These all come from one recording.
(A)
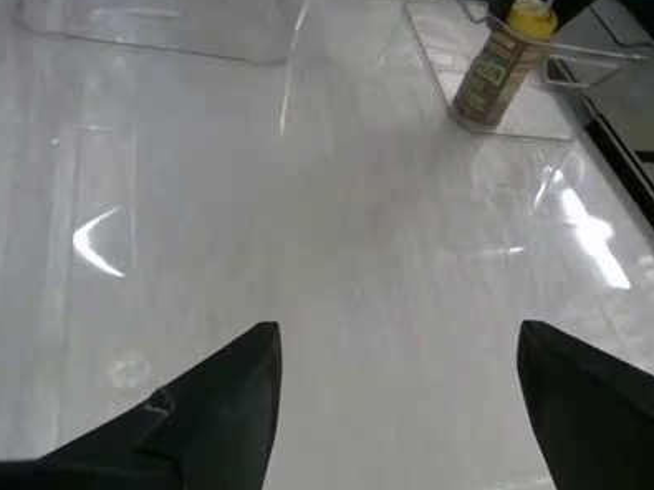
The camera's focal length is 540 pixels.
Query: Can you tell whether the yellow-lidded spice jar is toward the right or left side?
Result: Right
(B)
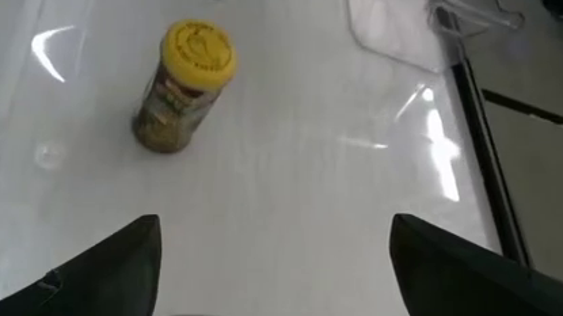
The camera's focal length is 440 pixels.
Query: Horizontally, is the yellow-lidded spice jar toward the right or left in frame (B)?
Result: Left
